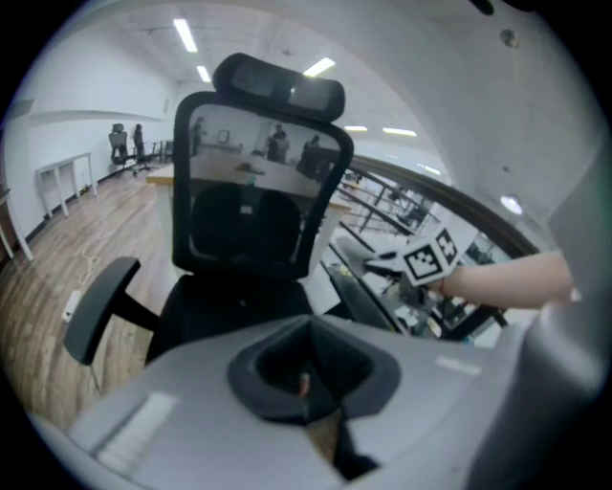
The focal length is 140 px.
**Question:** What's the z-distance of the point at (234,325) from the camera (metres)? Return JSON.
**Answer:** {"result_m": 0.352}

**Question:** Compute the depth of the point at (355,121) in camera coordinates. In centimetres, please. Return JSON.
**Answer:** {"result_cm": 392.9}

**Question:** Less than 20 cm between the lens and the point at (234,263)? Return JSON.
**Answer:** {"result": false}

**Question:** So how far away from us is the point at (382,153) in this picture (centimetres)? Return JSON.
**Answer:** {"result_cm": 445.4}

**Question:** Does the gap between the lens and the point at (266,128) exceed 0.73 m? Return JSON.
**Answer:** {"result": false}

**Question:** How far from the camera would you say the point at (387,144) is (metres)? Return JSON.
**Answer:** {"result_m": 4.188}

